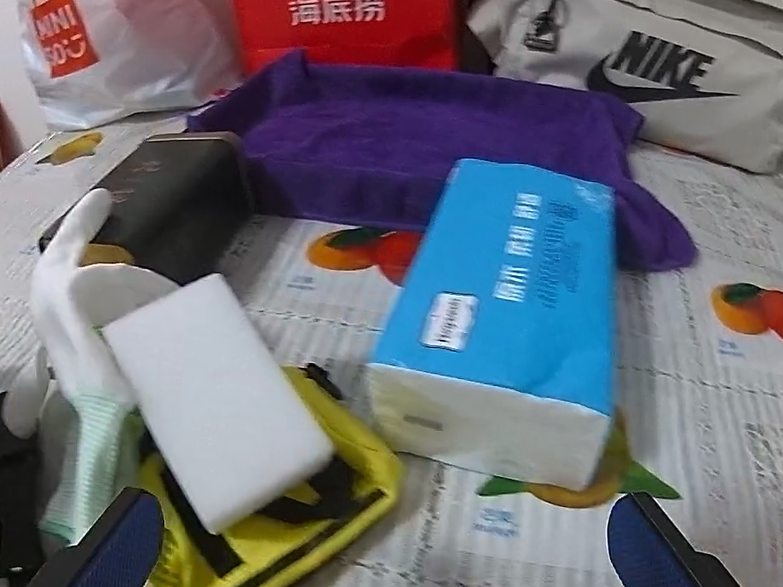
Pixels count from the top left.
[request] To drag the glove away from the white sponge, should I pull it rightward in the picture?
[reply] No.
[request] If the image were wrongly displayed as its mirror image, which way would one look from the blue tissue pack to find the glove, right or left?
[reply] Right.
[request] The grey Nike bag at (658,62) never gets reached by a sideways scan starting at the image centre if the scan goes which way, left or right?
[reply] Left.
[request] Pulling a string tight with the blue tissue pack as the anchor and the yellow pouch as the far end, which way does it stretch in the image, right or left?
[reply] Left.
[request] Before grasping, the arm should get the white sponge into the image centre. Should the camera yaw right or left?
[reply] Left.
